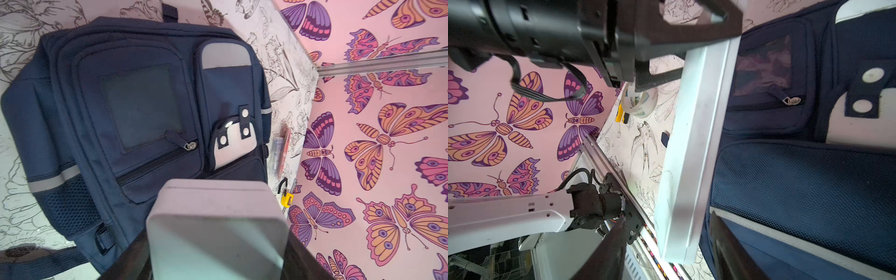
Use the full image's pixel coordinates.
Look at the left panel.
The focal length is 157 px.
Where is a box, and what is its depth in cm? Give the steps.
Pixel: (216, 230)
Edge pixels: (146, 229), (288, 229)
Apparent size = 288 - 146 = 142 px
True size: about 6.1 cm
Distance = focal length * true size / apparent size = 157 * 6.1 / 142 = 6.7 cm
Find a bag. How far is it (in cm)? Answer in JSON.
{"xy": [135, 109], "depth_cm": 18.3}
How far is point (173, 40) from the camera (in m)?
0.21
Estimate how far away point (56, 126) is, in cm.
16.3
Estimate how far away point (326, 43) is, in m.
0.56
